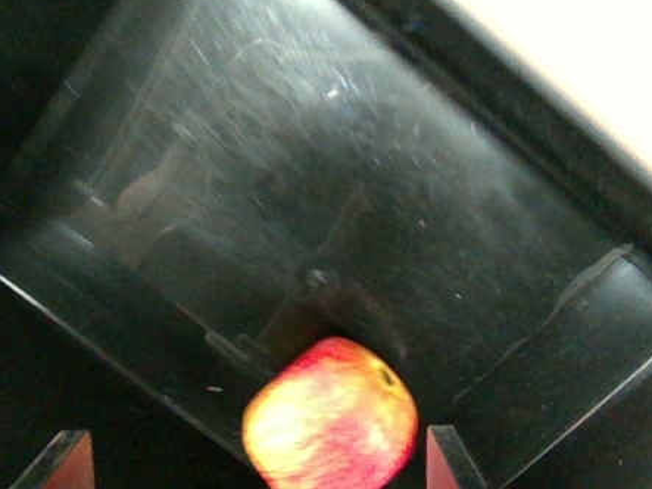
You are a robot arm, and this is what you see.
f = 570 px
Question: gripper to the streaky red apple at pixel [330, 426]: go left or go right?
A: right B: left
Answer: A

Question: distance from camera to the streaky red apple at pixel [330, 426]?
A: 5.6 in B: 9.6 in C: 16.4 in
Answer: B

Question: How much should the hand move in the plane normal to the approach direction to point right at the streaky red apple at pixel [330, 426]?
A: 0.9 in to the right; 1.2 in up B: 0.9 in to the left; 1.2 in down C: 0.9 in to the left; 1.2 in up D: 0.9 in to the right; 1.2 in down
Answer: D

